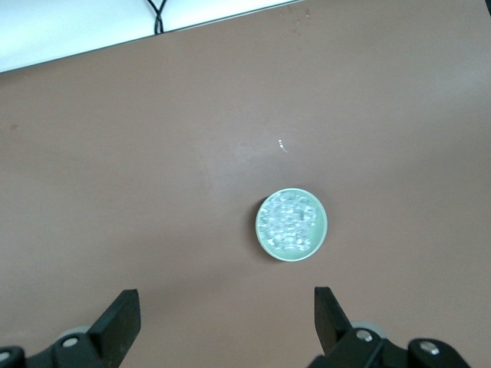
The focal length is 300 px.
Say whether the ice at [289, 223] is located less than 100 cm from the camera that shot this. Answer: Yes.
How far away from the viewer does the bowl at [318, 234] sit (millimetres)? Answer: 565 mm.
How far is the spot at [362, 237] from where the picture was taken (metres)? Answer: 0.63 m.
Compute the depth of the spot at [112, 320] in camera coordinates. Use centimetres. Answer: 12 cm.
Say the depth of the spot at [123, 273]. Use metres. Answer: 0.55 m.
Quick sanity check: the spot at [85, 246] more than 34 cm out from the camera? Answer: Yes.
